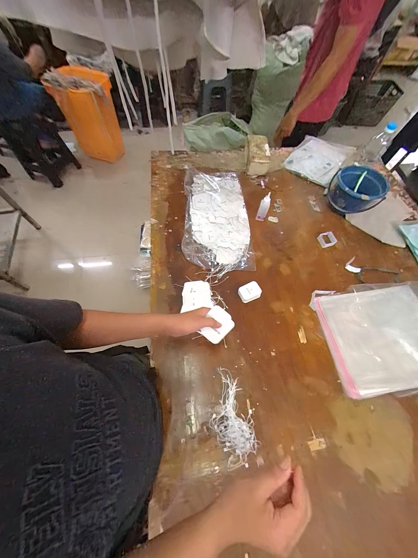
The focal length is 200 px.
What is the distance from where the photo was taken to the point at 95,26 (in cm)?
47.3

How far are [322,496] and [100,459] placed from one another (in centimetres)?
56.1

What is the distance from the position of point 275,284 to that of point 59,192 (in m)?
2.127

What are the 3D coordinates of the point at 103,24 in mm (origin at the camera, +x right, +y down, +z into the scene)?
(-243, -584, 463)

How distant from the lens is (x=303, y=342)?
64.7 cm

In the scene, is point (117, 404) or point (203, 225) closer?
point (117, 404)

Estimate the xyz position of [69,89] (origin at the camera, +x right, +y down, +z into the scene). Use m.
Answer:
(-1.099, -1.491, 1.584)

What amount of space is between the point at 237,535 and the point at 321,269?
74.0cm

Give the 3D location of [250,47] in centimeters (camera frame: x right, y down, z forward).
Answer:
(9.0, -50.1, 43.6)

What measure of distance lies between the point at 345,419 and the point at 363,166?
922mm

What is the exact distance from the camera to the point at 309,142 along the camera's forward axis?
3.510 feet

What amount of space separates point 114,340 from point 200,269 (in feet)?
1.324

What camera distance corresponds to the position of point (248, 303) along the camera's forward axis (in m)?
0.702

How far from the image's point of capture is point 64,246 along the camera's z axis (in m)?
1.647

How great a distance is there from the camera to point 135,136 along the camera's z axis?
223.2 centimetres

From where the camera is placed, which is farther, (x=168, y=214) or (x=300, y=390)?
(x=168, y=214)

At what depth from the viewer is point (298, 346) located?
64.0cm

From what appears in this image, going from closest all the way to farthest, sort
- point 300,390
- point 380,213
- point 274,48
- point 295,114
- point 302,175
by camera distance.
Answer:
1. point 300,390
2. point 380,213
3. point 302,175
4. point 295,114
5. point 274,48

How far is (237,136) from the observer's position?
184.6 cm

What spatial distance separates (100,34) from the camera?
1.632 feet

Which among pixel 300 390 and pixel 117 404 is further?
pixel 300 390

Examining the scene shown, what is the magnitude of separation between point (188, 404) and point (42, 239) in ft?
5.798

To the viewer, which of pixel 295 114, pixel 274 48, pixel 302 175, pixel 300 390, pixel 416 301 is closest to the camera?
pixel 300 390
